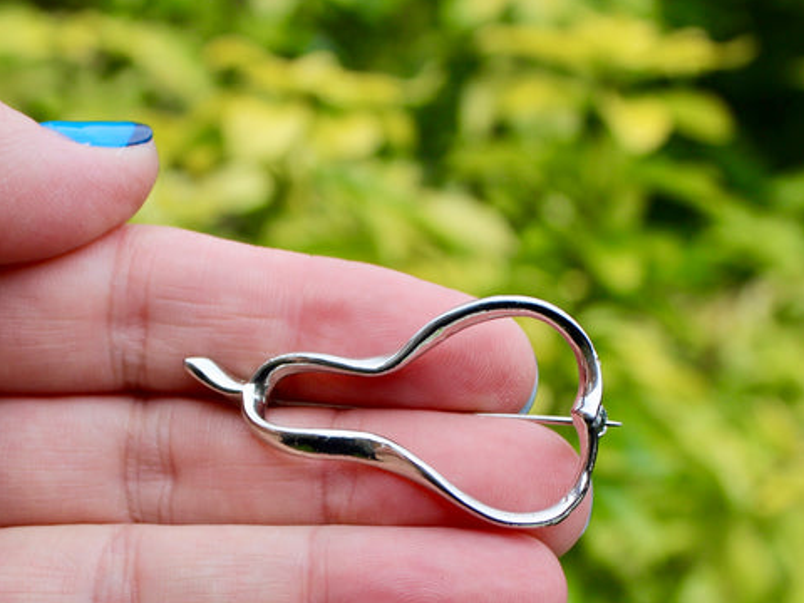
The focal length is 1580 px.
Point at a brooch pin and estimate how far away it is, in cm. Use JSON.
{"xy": [396, 360], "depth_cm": 17.8}
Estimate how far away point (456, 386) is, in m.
0.181
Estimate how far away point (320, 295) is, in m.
0.182
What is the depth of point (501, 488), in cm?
17.6
